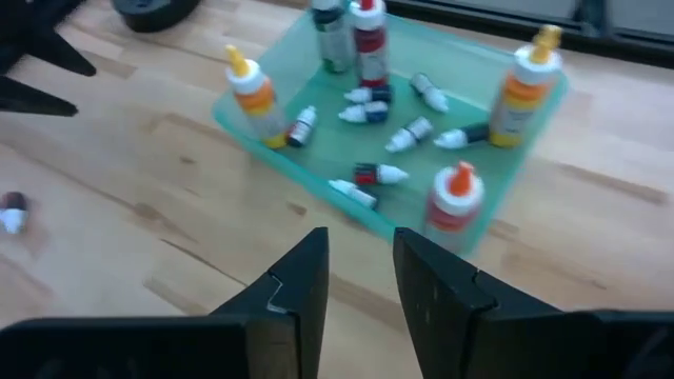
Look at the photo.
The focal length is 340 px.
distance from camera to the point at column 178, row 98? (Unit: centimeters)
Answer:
The camera sees the point at column 178, row 98 at a depth of 42.1 centimeters.
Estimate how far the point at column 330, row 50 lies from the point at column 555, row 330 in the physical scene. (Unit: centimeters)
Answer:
Straight-line distance, the point at column 555, row 330 to the point at column 330, row 50: 36.3 centimeters.
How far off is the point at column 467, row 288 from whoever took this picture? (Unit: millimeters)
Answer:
The camera is separated from the point at column 467, row 288 by 68 millimeters.
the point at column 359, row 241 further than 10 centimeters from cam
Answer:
Yes
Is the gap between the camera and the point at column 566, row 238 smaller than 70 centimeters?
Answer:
Yes
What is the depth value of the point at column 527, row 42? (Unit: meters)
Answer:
From the lens, the point at column 527, row 42 is about 0.377 meters away.
